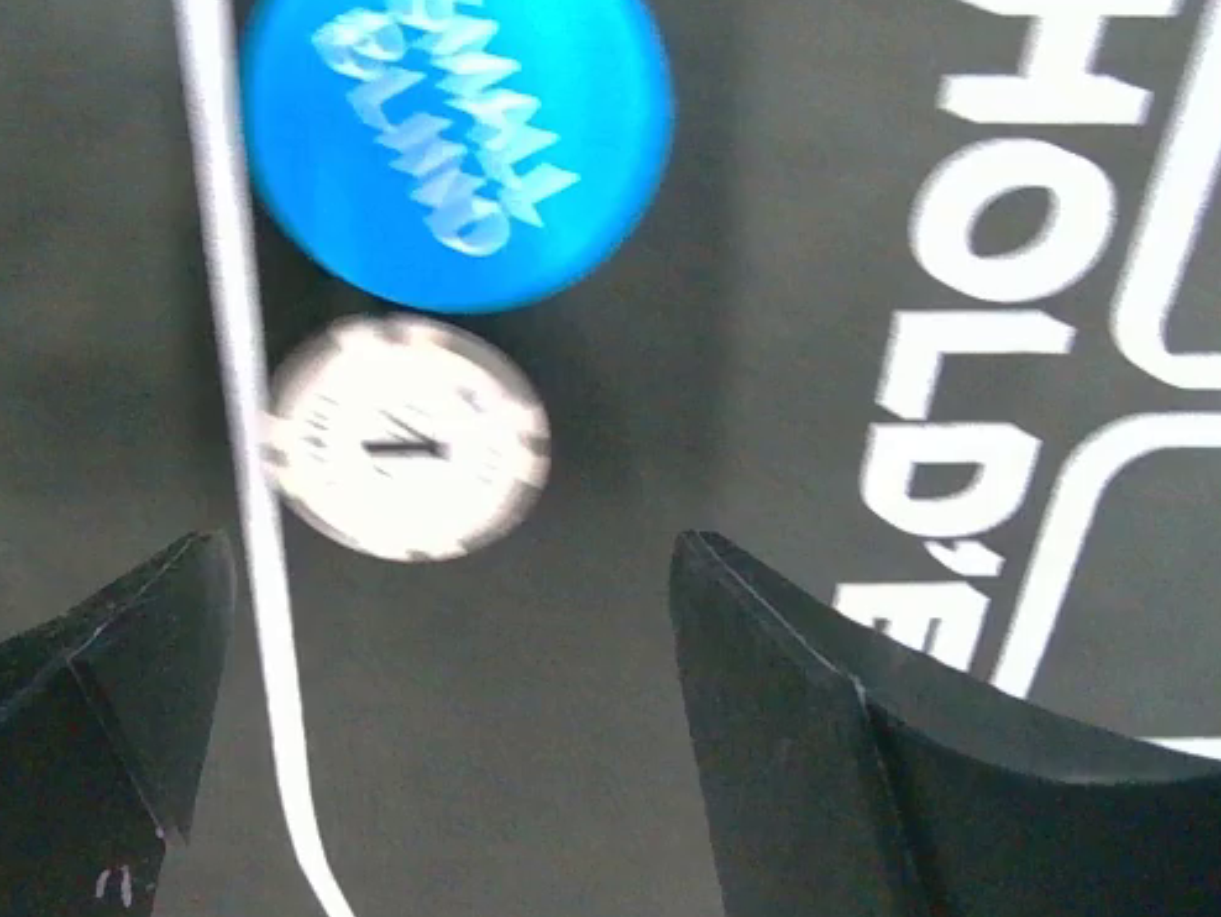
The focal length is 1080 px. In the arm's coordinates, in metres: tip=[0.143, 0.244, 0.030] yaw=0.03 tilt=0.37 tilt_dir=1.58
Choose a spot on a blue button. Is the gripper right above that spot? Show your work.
Blue button: at (458, 85)
Spot straight below the gripper: (449, 490)
Offset right in the picture ≈ 0.002 m
Offset up in the picture ≈ 0.061 m
Picture right, in the arm's axes = (cos(yaw), sin(yaw)) = (cos(0.03), sin(0.03)) = (1.000, 0.030)
Picture up, in the arm's axes = (-sin(yaw), cos(yaw)) = (-0.030, 1.000)
Move = offset right × picture right + offset up × picture up = 0.002 × (1.000, 0.030) + 0.061 × (-0.030, 1.000) = (0.000, 0.061) m
New position = tip + move = (0.143, 0.244) + (0.000, 0.061) = (0.143, 0.305) m
Distance to move = √(0.000² + 0.061²) = 0.061 m
Lined up (within 0.02 m)? 0.061 ≥ 0.02, so no
